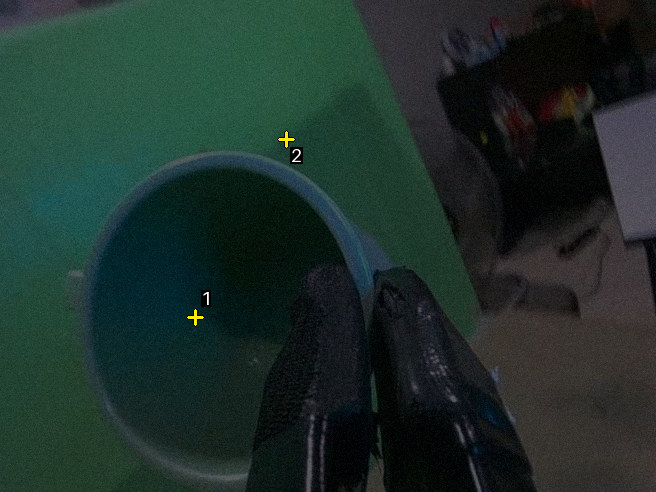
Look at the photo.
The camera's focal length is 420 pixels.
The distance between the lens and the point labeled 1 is 6 in.
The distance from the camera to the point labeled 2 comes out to 16 in.
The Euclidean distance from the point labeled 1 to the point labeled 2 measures 11 in.
